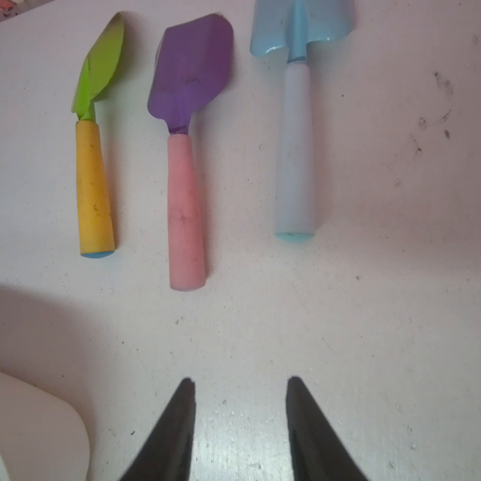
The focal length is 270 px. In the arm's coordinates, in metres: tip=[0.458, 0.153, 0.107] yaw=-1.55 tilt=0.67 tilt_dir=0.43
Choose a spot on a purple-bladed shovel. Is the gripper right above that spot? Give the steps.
Purple-bladed shovel: pixel (197, 44)
Where the gripper would land: (280, 340)
Gap right in the image: about -0.055 m
Gap up in the image: about 0.199 m
Image right, in the arm's axes = (cos(yaw), sin(yaw)) = (cos(-1.55), sin(-1.55)) = (0.021, -1.000)
Image up, in the arm's axes = (-sin(yaw), cos(yaw)) = (1.000, 0.021)
Move = gap right * image right + gap up * image up = -0.055 * (0.021, -1.000) + 0.199 * (1.000, 0.021) = (0.198, 0.059) m
Goal = tip + move = (0.458, 0.153) + (0.198, 0.059) = (0.656, 0.212) m
Length of the move = sqrt(0.198^2 + 0.059^2) = 0.207 m
Lined up (within 0.02 m)? 0.207 >= 0.02, so no
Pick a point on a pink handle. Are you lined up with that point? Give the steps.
Pink handle: pixel (184, 216)
Where the gripper would land: (280, 340)
Gap right in the image: about -0.060 m
Gap up in the image: about 0.077 m
Image right, in the arm's axes = (cos(yaw), sin(yaw)) = (cos(-1.55), sin(-1.55)) = (0.021, -1.000)
Image up, in the arm's axes = (-sin(yaw), cos(yaw)) = (1.000, 0.021)
Move = gap right * image right + gap up * image up = -0.060 * (0.021, -1.000) + 0.077 * (1.000, 0.021) = (0.076, 0.062) m
Goal = tip + move = (0.458, 0.153) + (0.076, 0.062) = (0.534, 0.215) m
Length of the move = sqrt(0.076^2 + 0.062^2) = 0.098 m
Lined up (within 0.02 m)? 0.098 >= 0.02, so no
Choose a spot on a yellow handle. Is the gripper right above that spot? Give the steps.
Yellow handle: pixel (95, 224)
Where the gripper would land: (280, 340)
Gap right in the image: about -0.138 m
Gap up in the image: about 0.076 m
Image right, in the arm's axes = (cos(yaw), sin(yaw)) = (cos(-1.55), sin(-1.55)) = (0.021, -1.000)
Image up, in the arm's axes = (-sin(yaw), cos(yaw)) = (1.000, 0.021)
Move = gap right * image right + gap up * image up = -0.138 * (0.021, -1.000) + 0.076 * (1.000, 0.021) = (0.073, 0.140) m
Goal = tip + move = (0.458, 0.153) + (0.073, 0.140) = (0.531, 0.293) m
Length of the move = sqrt(0.073^2 + 0.140^2) = 0.158 m
Lined up (within 0.02 m)? 0.158 >= 0.02, so no
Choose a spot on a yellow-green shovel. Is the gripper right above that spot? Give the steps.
Yellow-green shovel: pixel (101, 62)
Where the gripper would land: (280, 340)
Gap right in the image: about -0.140 m
Gap up in the image: about 0.201 m
Image right, in the arm's axes = (cos(yaw), sin(yaw)) = (cos(-1.55), sin(-1.55)) = (0.021, -1.000)
Image up, in the arm's axes = (-sin(yaw), cos(yaw)) = (1.000, 0.021)
Move = gap right * image right + gap up * image up = -0.140 * (0.021, -1.000) + 0.201 * (1.000, 0.021) = (0.198, 0.144) m
Goal = tip + move = (0.458, 0.153) + (0.198, 0.144) = (0.656, 0.297) m
Length of the move = sqrt(0.198^2 + 0.144^2) = 0.245 m
Lined up (within 0.02 m)? 0.245 >= 0.02, so no
